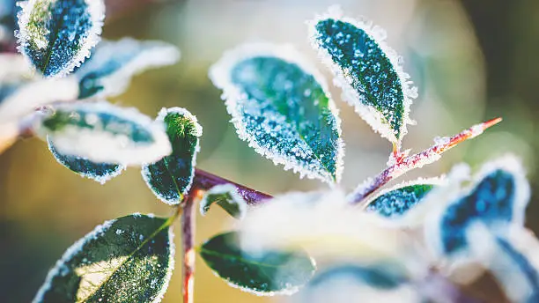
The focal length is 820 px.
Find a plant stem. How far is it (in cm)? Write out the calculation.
Location: (417, 160)
Edges: (348, 197), (499, 118)
Size in the image = √((499 - 348)² + (197 - 118)²) = 170 px
Actual size ≈ 2.5 cm
Distance from the camera = focal length · actual size / size in the image = 820 · 2.5 / 170 = 12.1 cm
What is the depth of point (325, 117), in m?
0.12
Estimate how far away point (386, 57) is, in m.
0.12
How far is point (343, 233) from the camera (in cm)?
10.5
